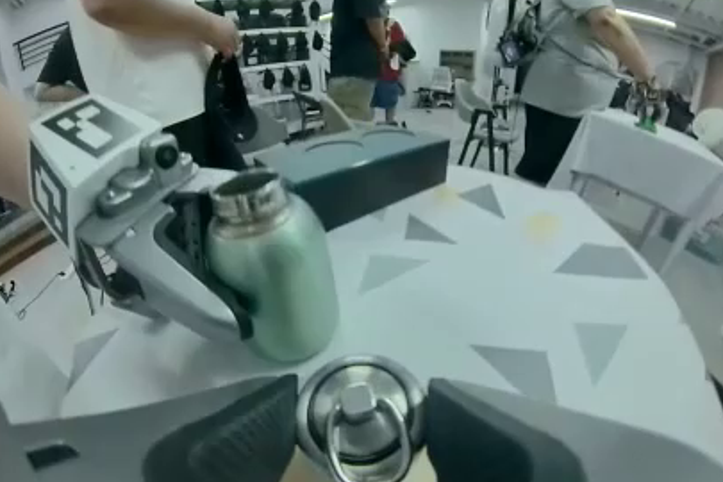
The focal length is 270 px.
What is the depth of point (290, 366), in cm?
17.9
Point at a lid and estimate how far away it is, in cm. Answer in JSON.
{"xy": [252, 195], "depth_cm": 12.2}
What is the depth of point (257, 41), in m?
2.49
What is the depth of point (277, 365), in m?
0.18
